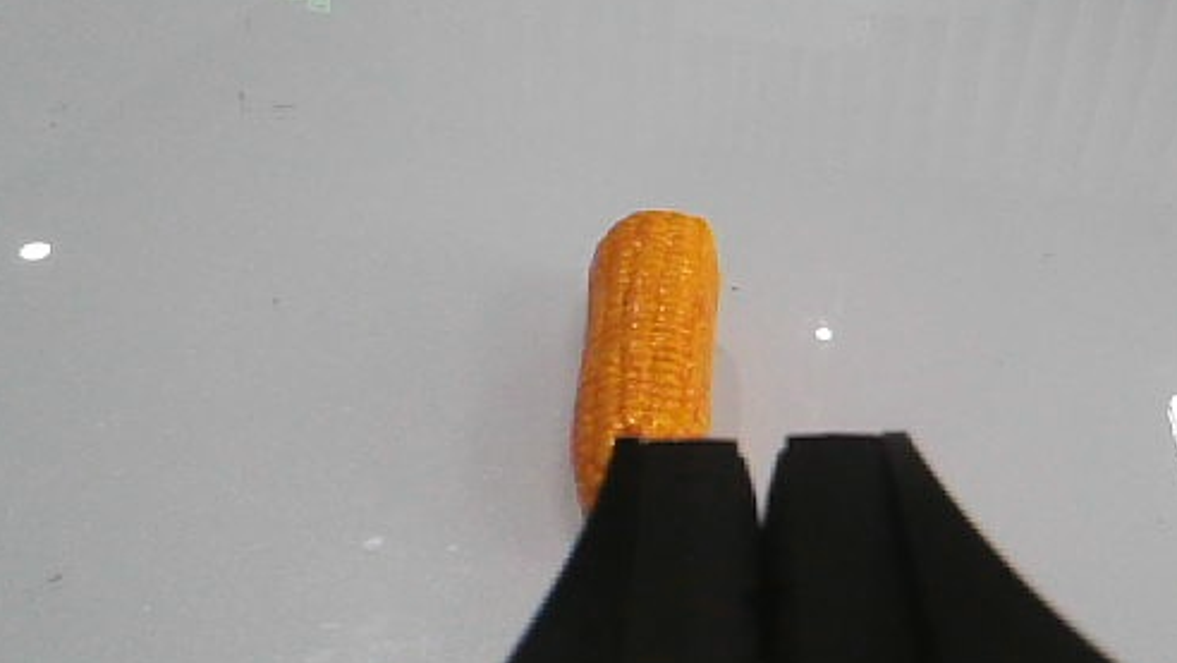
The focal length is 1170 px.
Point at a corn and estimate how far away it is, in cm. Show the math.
Location: (647, 348)
Opposite edges: (583, 356), (714, 368)
Apparent size = sqrt((714 - 583)^2 + (368 - 356)^2) = 132 px
Real size: about 3.9 cm
Distance = focal length * real size / apparent size = 1170 * 3.9 / 132 = 34.6 cm
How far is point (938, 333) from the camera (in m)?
0.430
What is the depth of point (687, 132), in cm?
55.6
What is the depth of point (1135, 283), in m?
0.472
